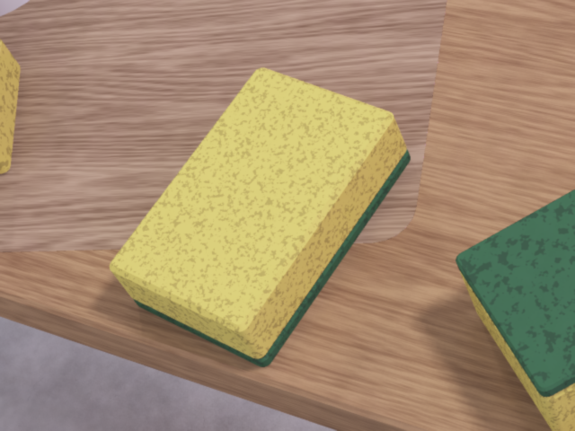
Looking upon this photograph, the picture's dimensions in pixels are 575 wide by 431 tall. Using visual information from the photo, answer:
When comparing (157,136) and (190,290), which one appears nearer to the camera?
(190,290)

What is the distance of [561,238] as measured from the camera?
0.515m

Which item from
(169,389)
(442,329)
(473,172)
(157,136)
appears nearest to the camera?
(442,329)

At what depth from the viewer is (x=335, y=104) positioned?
59.3cm

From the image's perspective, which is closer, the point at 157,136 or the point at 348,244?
the point at 348,244

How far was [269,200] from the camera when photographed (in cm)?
57.6

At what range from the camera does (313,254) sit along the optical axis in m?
0.568

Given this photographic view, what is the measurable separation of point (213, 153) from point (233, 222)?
0.123ft

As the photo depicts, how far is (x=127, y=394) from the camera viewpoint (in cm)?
144.3

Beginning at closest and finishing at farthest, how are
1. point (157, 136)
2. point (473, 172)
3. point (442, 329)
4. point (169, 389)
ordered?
1. point (442, 329)
2. point (473, 172)
3. point (157, 136)
4. point (169, 389)

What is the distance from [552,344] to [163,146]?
0.749 feet

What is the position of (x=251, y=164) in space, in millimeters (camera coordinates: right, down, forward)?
(-15, -21, 589)

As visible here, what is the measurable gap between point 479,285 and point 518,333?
0.025 m

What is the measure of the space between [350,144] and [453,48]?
0.274 ft

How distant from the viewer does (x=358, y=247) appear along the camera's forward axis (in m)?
0.589

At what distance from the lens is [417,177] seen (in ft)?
1.966

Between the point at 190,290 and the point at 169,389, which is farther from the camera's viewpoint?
the point at 169,389

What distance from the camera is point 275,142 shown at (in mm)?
592

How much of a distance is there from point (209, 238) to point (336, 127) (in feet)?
0.223

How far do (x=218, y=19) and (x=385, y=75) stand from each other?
0.097m

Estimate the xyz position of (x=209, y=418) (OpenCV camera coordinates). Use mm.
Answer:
(-74, 195, 1397)

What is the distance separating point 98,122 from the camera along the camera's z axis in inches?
26.55

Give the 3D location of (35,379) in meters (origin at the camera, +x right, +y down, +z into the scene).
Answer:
(-0.257, 0.167, 1.489)
